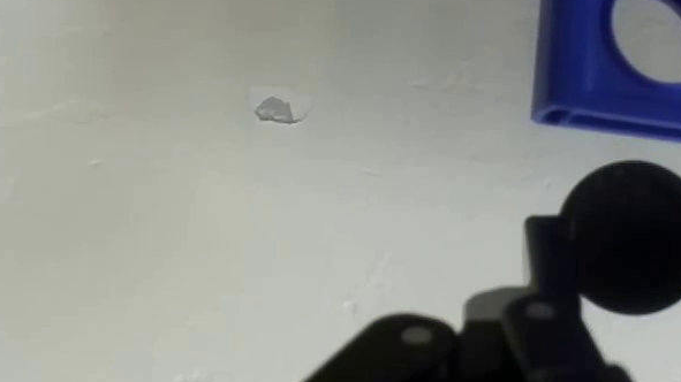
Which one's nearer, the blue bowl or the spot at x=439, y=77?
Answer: I don't see any blue bowl in this image.
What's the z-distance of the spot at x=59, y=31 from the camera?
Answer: 11.2 inches
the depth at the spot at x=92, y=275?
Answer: 10.9 inches
